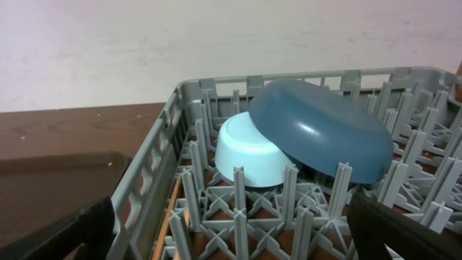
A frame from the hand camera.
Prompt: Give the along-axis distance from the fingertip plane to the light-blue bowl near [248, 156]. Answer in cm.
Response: Roughly 15.7 centimeters.

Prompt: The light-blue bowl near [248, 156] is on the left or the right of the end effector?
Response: Right.

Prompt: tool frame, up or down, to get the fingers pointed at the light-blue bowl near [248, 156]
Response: Down.

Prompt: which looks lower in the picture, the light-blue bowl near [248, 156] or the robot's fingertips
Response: The robot's fingertips.

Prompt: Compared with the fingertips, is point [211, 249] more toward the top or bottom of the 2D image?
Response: Bottom.

